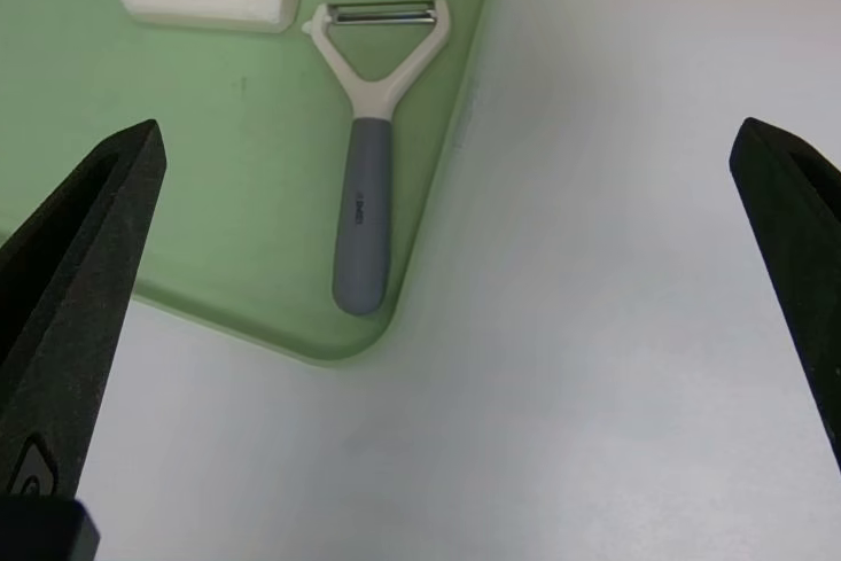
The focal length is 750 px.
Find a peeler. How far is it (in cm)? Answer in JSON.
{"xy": [361, 238], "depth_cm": 31.9}
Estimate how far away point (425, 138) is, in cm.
33.7
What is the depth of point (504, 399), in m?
0.316
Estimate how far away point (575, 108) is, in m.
0.325
